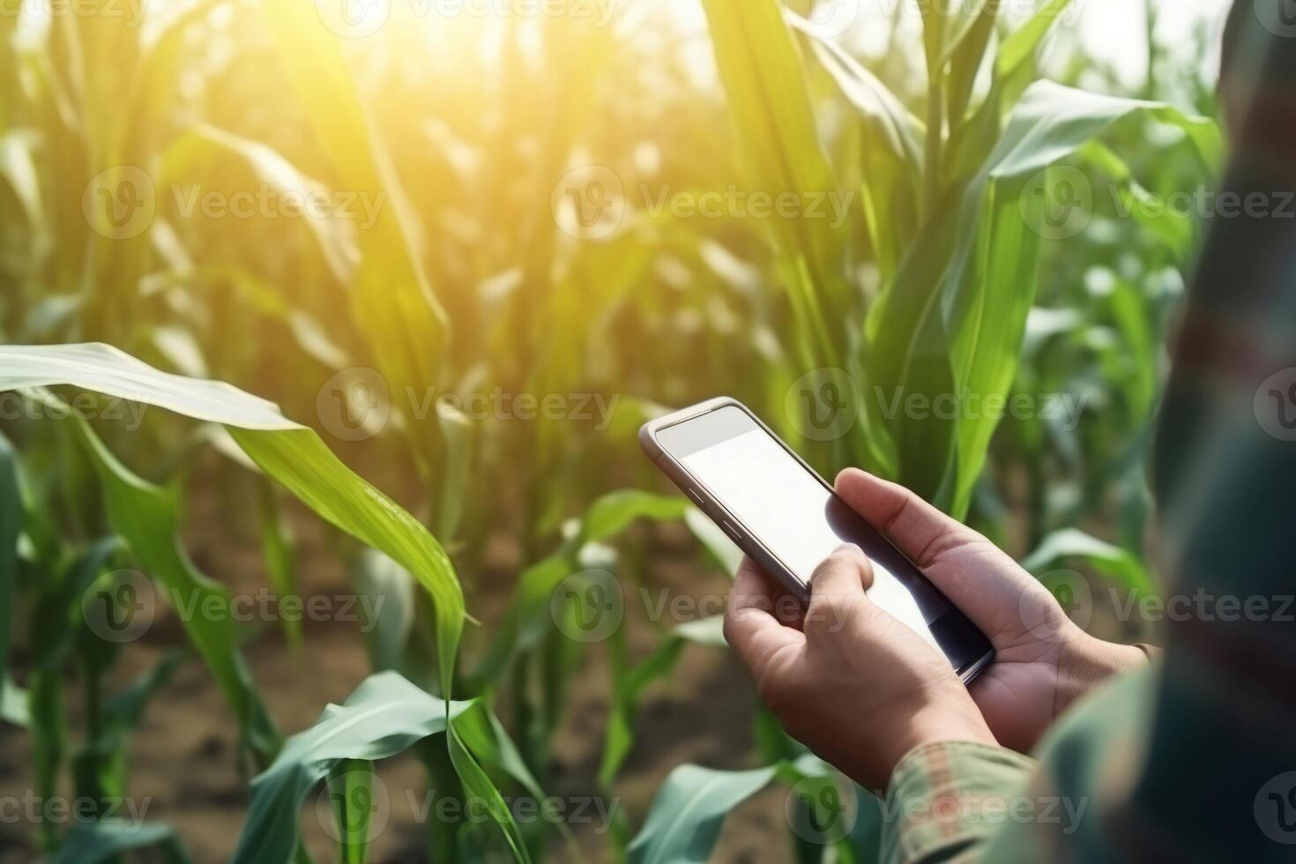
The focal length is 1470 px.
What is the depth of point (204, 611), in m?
0.52
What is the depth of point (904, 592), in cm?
45.6
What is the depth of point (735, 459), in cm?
48.1
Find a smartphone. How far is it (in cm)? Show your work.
Position in the image: (797, 518)
Edge pixels: (655, 420), (989, 661)
Apparent size = √((989 − 655)² + (661 − 420)²) = 412 px
Actual size ≈ 13.0 cm
Depth = focal length × actual size ÷ apparent size = 1470 × 13.0 ÷ 412 = 46.4 cm
